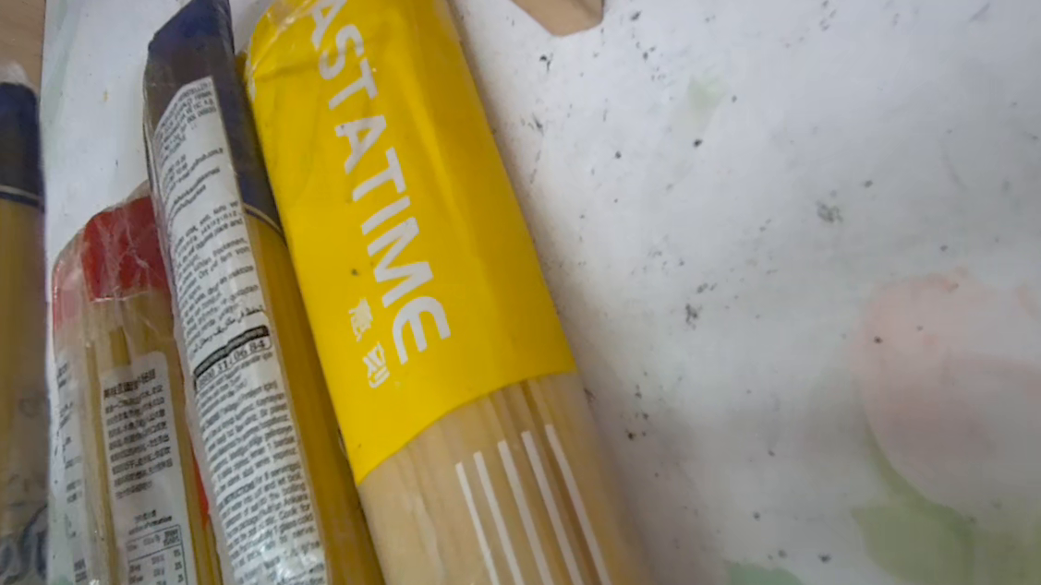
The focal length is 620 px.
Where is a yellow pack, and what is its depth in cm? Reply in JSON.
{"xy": [397, 198], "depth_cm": 15.7}
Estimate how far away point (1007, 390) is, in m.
0.112
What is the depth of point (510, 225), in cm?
15.7
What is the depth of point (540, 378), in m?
0.141
